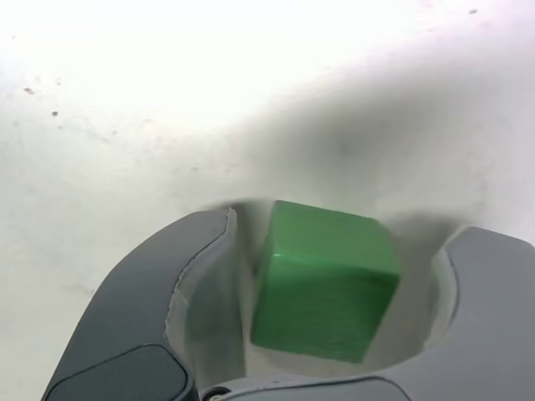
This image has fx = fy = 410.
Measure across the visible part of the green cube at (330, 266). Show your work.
Actual size ≈ 5.3 cm
Edges: (314, 355), (341, 212)
Size in pixels = √((341 - 314)² + (355 - 212)²) = 146 px
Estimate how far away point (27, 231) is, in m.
0.18
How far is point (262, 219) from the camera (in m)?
0.16
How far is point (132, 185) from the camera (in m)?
0.16
